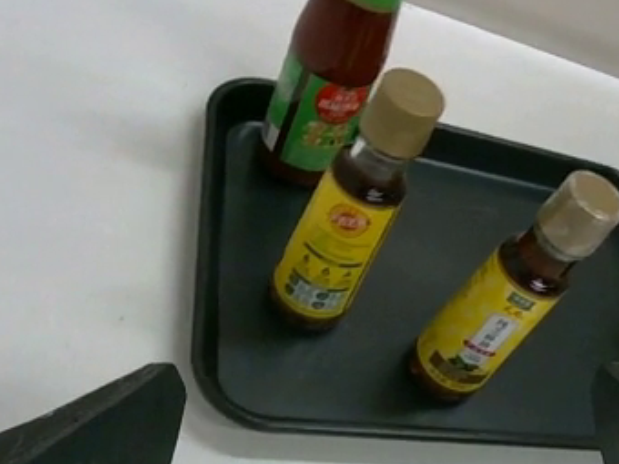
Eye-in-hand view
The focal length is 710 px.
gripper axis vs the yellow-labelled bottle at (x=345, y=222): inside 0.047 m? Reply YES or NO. NO
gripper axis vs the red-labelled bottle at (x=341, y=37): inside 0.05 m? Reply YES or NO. NO
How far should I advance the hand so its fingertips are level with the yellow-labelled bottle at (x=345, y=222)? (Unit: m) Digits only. 0.146
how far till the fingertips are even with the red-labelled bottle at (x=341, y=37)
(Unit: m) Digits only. 0.250
